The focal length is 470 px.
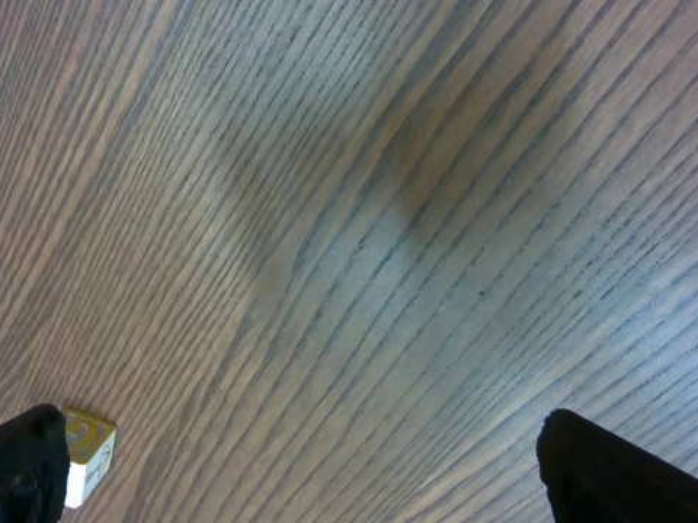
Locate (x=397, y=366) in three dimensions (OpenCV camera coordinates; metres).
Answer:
(0.021, 0.047, 0.213)

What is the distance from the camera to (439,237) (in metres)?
0.191

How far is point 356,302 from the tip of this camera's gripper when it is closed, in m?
0.111

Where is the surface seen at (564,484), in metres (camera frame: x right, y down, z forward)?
(0.039, 0.041, 0.089)

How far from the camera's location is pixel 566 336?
7.91 inches

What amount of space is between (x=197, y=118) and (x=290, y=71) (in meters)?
0.042

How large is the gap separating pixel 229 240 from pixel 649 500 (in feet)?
0.547

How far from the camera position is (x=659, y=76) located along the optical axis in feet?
0.543

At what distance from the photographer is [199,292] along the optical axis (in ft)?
0.687

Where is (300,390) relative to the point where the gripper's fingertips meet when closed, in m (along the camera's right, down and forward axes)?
(-0.016, 0.027, 0.128)

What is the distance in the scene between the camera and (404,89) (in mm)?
173

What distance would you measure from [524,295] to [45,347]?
23.0 centimetres

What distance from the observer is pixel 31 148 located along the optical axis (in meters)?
0.193

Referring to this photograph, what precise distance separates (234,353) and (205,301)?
2.9 centimetres

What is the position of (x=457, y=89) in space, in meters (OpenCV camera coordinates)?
(0.039, -0.062, 0.172)

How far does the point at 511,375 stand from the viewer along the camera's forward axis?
210 mm

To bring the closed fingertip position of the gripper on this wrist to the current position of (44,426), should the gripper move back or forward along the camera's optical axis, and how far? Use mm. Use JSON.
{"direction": "back", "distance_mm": 17}

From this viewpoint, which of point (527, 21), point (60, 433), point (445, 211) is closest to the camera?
point (60, 433)

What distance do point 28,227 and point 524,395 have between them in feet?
0.777

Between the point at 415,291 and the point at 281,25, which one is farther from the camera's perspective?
the point at 415,291

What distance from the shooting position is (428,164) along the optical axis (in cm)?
18.2

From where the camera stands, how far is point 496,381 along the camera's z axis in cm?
21.1

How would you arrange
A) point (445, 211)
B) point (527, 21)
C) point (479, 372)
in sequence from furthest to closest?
point (479, 372)
point (445, 211)
point (527, 21)

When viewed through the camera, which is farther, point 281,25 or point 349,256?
point 349,256

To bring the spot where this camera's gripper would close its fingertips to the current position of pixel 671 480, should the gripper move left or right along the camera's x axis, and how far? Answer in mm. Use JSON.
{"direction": "right", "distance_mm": 51}

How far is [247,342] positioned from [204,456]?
0.077 metres
